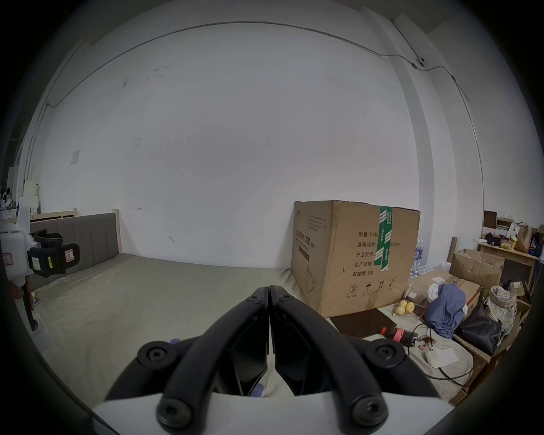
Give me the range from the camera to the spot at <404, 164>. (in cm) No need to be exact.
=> 122 centimeters.
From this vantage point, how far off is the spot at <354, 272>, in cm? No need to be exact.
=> 58 centimeters.
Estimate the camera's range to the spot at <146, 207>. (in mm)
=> 1042 millimeters.
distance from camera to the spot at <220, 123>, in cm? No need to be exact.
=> 105 centimeters.
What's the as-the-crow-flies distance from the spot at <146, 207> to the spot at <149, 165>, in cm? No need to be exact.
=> 34 centimeters.
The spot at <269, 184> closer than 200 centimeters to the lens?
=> Yep.
